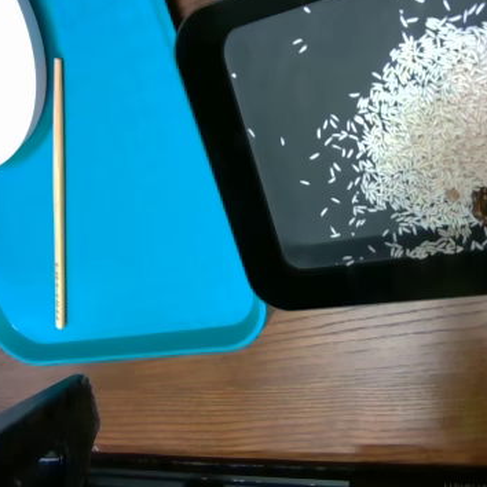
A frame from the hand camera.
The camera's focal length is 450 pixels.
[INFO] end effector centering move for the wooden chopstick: Left by 17.3cm; up by 5.5cm.
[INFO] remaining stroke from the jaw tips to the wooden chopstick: 25.4cm.
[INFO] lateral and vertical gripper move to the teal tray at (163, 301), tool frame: Left by 12.1cm; down by 13.1cm.
